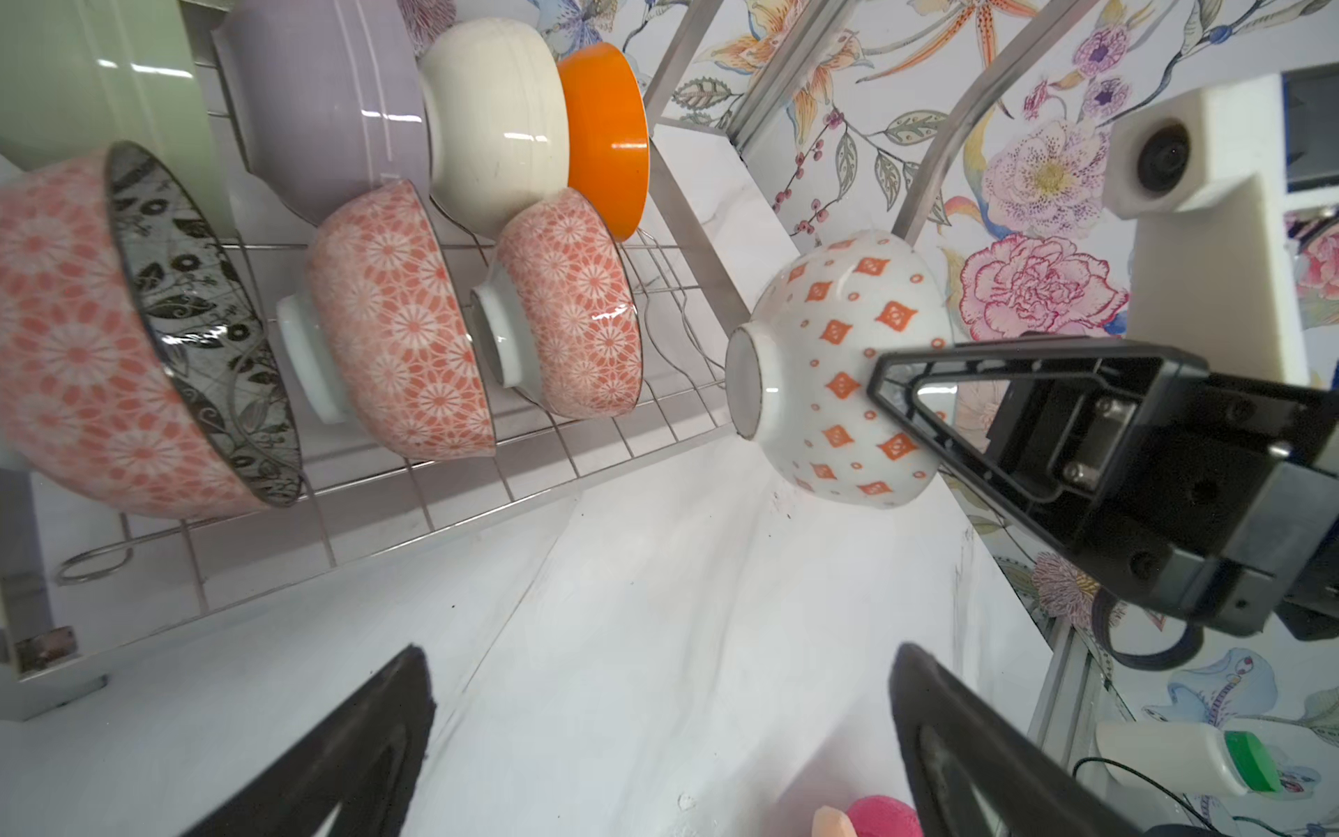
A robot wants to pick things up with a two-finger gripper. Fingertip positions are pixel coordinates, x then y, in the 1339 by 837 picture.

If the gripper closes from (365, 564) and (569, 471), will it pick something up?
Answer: No

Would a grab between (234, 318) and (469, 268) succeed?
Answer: Yes

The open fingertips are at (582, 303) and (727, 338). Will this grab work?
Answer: No

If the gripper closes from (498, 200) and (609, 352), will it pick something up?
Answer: No

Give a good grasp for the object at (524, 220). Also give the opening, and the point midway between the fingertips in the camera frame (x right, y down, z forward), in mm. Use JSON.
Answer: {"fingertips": [[461, 272], [646, 318]], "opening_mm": 89, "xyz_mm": [-47, -48, 221]}

